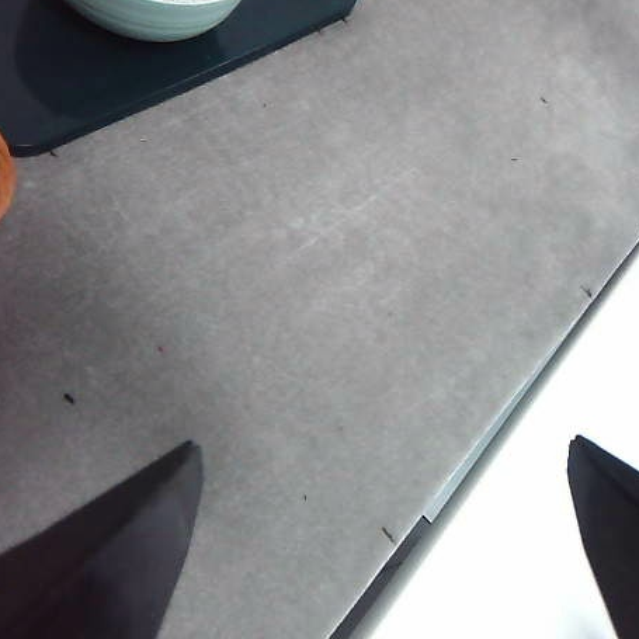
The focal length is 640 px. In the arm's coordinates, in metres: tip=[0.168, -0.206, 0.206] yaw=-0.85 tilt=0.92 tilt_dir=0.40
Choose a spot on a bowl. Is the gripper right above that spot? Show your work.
Bowl: pixel (152, 21)
Going straight down, the gripper lands at: (225, 564)
Gap right in the picture ≈ -0.072 m
Gap up in the picture ≈ 0.242 m
Picture right, in the arm's axes = (cos(yaw), sin(yaw)) = (cos(-0.85), sin(-0.85)) = (0.660, -0.751)
Picture up, in the arm's axes = (-sin(yaw), cos(yaw)) = (0.751, 0.660)
Move = gap right × picture right + gap up × picture up = -0.072 × (0.660, -0.751) + 0.242 × (0.751, 0.660) = (0.134, 0.214) m
New position = tip + move = (0.168, -0.206) + (0.134, 0.214) = (0.302, 0.008) m
Distance to move = √(0.134² + 0.214²) = 0.252 m
Lined up (within 0.02 m)? 0.252 ≥ 0.02, so no
